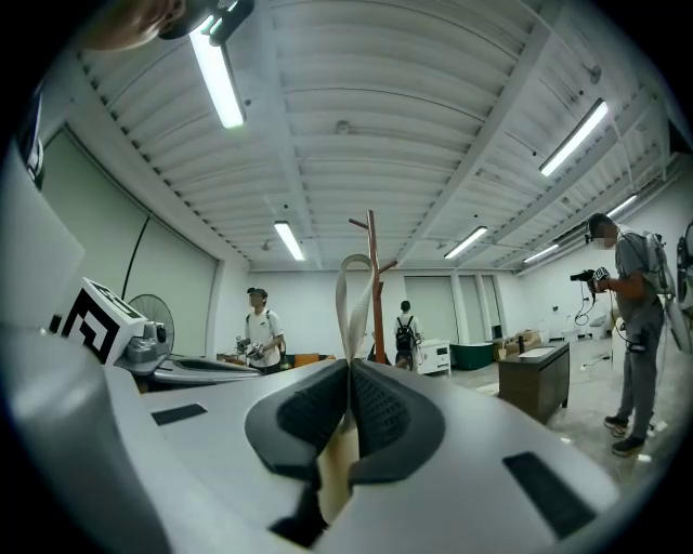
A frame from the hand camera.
Say the depth of point [355, 179].
6.9 ft

What is the depth value of point [269, 183]?
6.8 ft

So how far away from us is point [315, 141] in this picture?
5.1 ft

